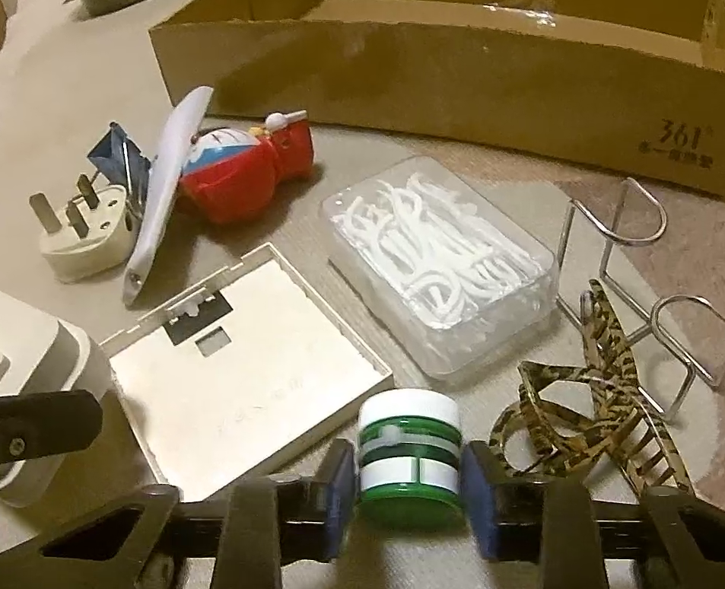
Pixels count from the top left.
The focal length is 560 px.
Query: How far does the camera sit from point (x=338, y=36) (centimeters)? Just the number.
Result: 26.3
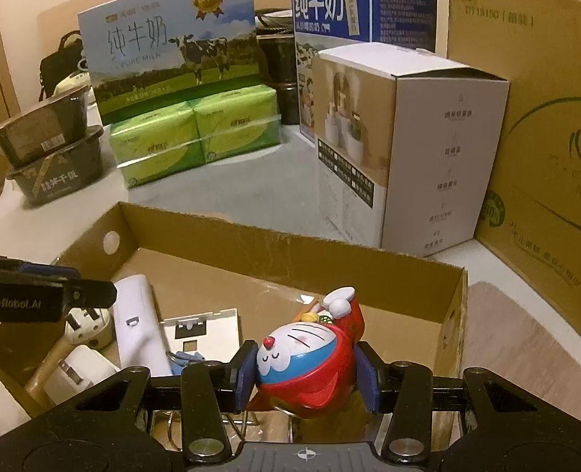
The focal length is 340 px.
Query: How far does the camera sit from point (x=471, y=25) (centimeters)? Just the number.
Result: 24.7
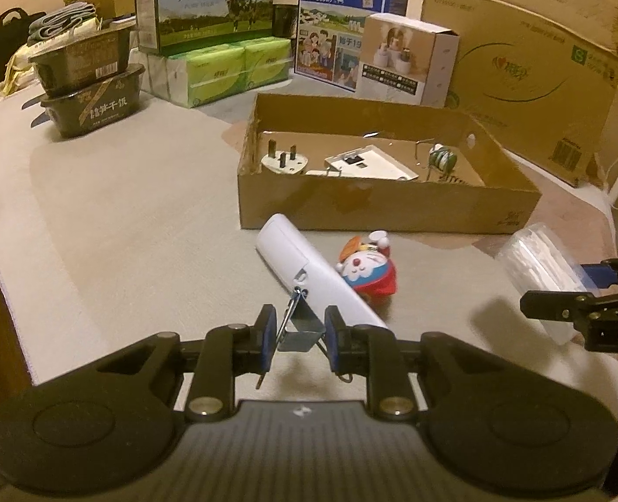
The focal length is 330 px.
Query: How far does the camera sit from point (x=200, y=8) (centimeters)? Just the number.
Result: 45.2
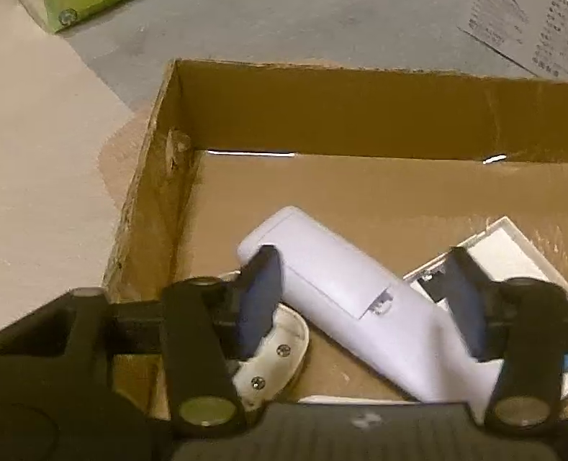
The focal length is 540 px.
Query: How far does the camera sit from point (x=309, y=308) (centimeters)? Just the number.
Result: 21.7
